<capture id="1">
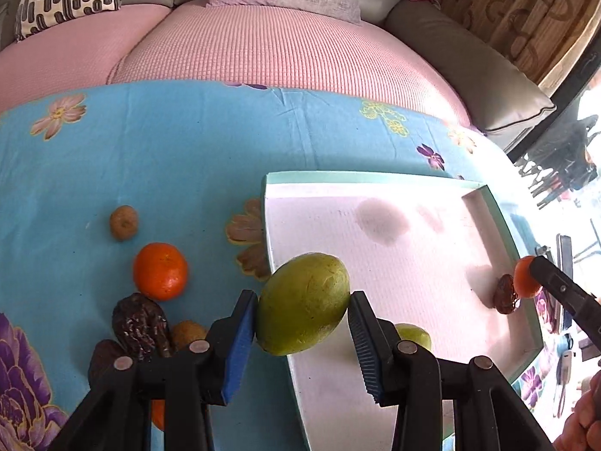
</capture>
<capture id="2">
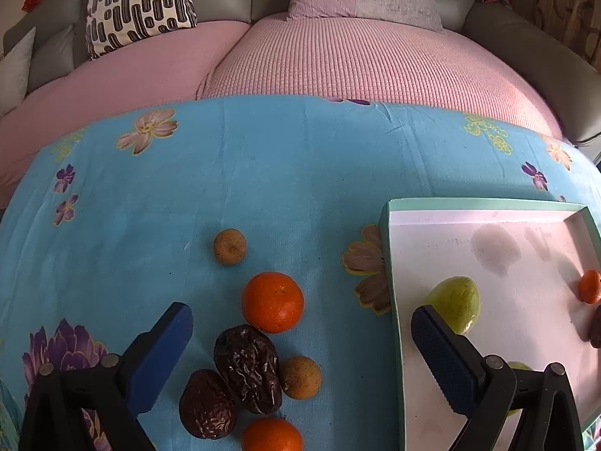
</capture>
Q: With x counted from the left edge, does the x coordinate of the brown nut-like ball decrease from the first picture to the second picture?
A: No
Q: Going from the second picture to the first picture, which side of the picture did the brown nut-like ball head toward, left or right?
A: Left
